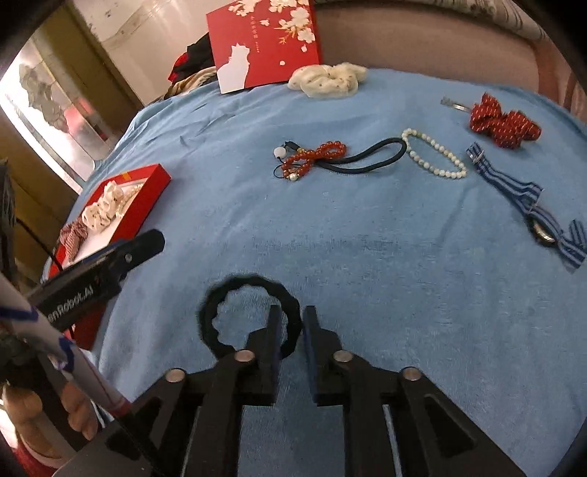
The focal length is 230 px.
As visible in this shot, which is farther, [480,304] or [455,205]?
[455,205]

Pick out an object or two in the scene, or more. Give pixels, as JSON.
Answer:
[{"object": "red bead bracelet", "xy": [316, 154]}, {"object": "wavy black hair tie", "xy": [220, 294]}]

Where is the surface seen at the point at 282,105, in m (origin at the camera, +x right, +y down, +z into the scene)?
(-0.012, -0.218, 0.284)

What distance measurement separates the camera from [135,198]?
0.224 m

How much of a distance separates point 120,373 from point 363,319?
0.713ft

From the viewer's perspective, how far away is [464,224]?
133 mm

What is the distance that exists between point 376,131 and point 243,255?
0.601 feet

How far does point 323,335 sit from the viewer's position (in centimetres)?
9.3

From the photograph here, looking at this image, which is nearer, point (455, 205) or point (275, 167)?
point (455, 205)

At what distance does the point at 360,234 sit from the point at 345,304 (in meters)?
0.052

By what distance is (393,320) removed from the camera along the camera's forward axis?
4.72 inches

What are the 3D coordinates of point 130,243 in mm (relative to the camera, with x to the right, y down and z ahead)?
(-105, -6, 121)

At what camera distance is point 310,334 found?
9.4cm

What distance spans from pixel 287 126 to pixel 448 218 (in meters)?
0.202

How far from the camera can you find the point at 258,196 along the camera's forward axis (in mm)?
204

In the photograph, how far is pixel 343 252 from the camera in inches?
5.99

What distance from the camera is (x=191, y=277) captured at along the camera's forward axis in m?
0.178
